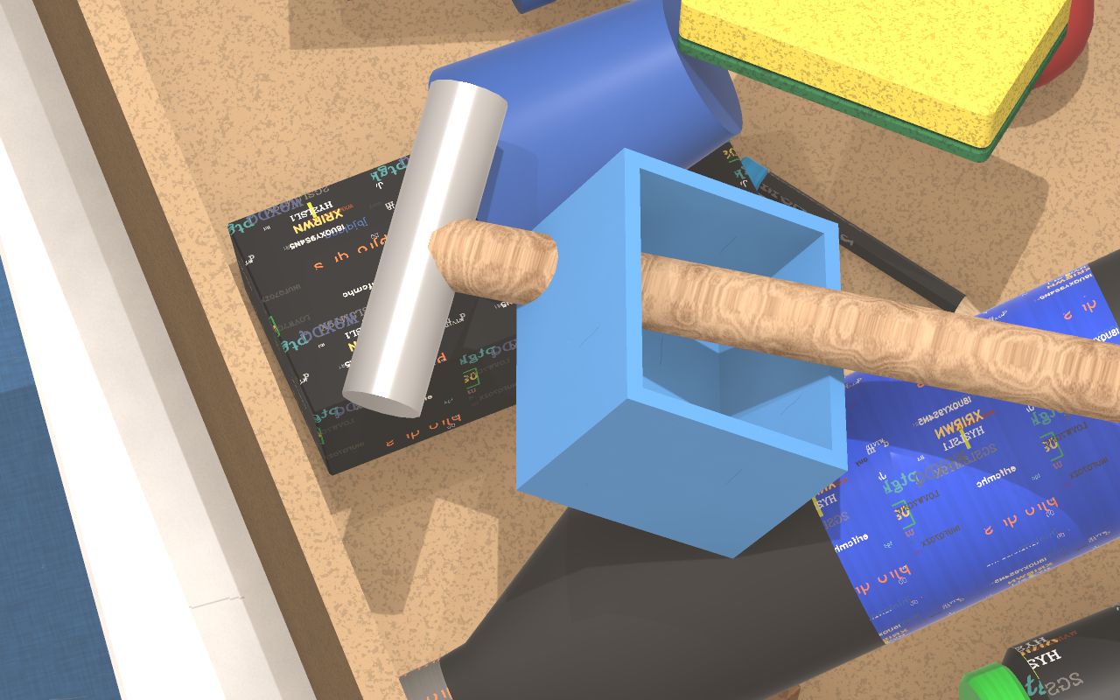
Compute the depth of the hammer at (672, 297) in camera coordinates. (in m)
1.63m.
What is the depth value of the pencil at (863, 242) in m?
1.84m.
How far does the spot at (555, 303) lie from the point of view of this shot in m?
1.64m.
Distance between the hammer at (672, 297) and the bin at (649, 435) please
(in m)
0.06m.
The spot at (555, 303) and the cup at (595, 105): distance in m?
0.10m.
